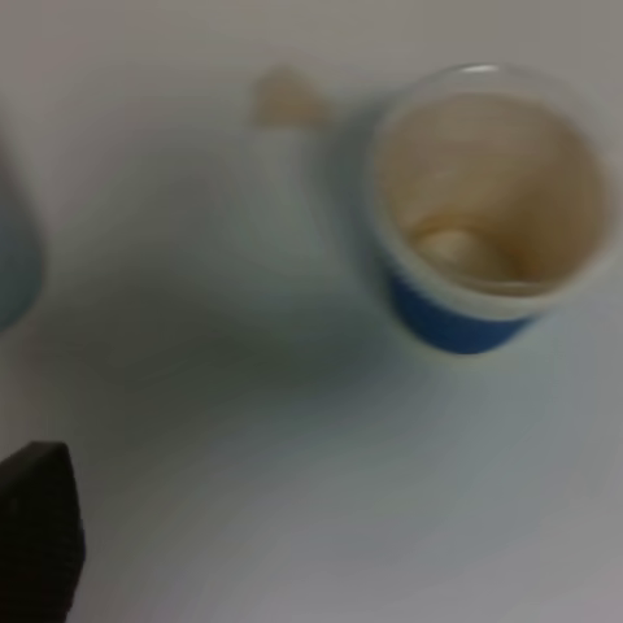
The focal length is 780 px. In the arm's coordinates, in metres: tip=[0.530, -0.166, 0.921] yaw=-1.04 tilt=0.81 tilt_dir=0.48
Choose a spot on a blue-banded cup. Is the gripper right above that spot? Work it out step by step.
Blue-banded cup: pixel (458, 319)
Where the gripper would land: (361, 602)
Gap right in the picture: about 0.029 m
Gap up in the picture: about 0.081 m
Picture right, in the arm's axes = (cos(yaw), sin(yaw)) = (cos(-1.04), sin(-1.04)) = (0.506, -0.862)
Picture up, in the arm's axes = (-sin(yaw), cos(yaw)) = (0.862, 0.506)
Move = gap right * picture right + gap up * picture up = 0.029 * (0.506, -0.862) + 0.081 * (0.862, 0.506) = (0.084, 0.016) m
Target = tip + move = (0.530, -0.166) + (0.084, 0.016) = (0.614, -0.150) m
Distance to move = sqrt(0.084^2 + 0.016^2) = 0.086 m
Lined up (within 0.02 m)? 0.086 >= 0.02, so no
